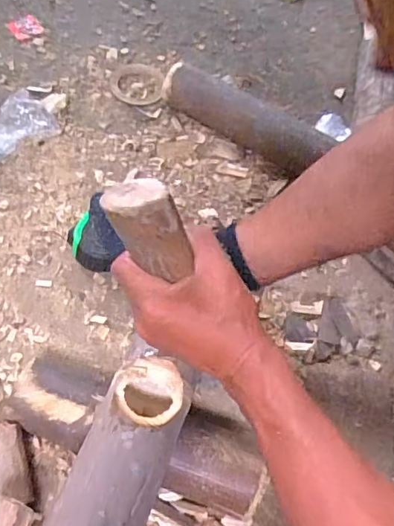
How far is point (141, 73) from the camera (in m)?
0.834
